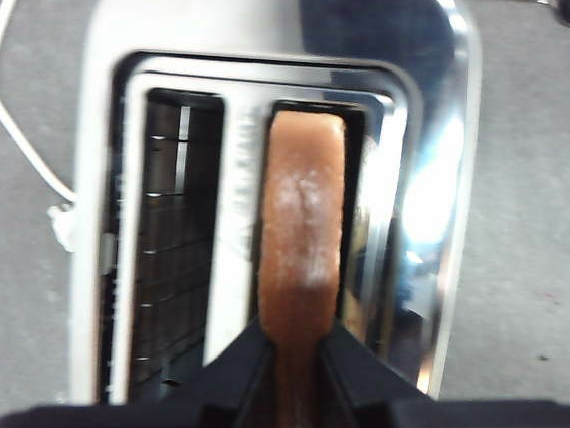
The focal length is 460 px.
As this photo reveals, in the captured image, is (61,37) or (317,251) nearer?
(317,251)

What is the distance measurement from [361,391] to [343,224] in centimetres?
7.9

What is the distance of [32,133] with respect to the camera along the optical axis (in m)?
0.432

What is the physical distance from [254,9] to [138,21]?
0.048m

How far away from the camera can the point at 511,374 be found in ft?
1.036

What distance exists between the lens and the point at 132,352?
200 millimetres

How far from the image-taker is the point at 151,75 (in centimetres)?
17.8

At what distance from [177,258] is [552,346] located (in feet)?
0.841

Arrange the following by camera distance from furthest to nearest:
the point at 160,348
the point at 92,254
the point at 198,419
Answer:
the point at 160,348
the point at 92,254
the point at 198,419

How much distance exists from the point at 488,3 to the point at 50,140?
1.231 feet

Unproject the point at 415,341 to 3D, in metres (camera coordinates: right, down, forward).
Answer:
(0.044, 0.043, 0.152)

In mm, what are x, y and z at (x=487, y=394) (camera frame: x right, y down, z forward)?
(144, 129, 323)

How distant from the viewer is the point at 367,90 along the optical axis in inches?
5.91

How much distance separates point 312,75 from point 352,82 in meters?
0.014

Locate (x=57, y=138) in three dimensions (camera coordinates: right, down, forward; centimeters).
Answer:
(-20.6, -6.8, 42.3)

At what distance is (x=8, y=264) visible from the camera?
46.7 centimetres

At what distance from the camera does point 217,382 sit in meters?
0.085

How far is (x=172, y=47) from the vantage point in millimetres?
173

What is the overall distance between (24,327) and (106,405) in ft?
1.601

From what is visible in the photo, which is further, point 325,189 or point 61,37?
point 61,37

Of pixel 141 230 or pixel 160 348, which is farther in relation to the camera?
pixel 160 348

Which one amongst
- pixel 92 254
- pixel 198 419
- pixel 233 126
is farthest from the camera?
pixel 92 254

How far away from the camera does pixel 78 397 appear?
8.11 inches
